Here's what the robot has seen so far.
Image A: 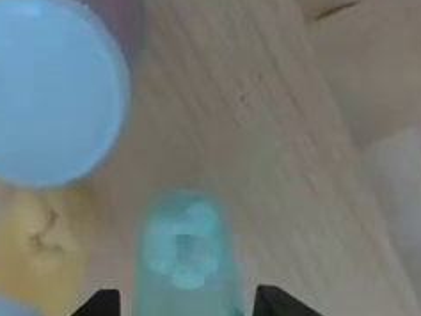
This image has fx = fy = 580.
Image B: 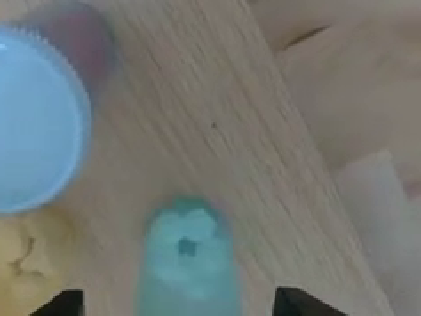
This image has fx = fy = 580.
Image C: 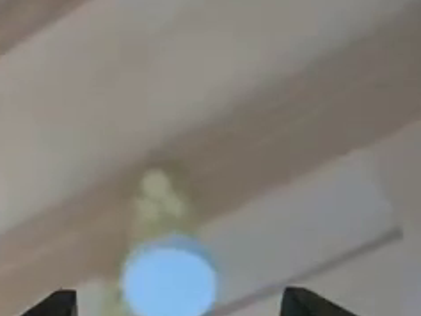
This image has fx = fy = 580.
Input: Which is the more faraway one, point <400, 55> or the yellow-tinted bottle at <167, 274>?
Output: point <400, 55>
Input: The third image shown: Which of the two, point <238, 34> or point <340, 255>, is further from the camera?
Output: point <340, 255>
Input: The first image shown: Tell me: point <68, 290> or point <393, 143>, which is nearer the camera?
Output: point <68, 290>
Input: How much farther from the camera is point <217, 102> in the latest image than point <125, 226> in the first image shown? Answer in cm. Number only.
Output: 5.6
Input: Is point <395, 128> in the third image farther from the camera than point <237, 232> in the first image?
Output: yes
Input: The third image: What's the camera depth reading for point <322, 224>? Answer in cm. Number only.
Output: 23.4
